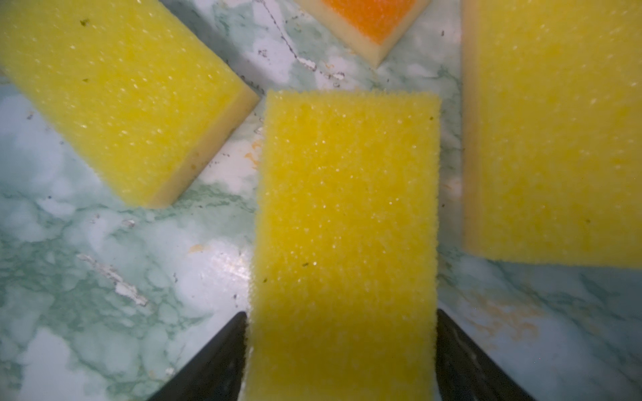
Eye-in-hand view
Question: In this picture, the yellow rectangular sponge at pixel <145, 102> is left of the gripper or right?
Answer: Left

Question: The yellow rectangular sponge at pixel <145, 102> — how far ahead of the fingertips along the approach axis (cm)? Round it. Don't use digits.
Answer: Four centimetres

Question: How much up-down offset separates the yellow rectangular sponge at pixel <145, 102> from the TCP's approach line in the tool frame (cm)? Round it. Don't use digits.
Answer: Eight centimetres up

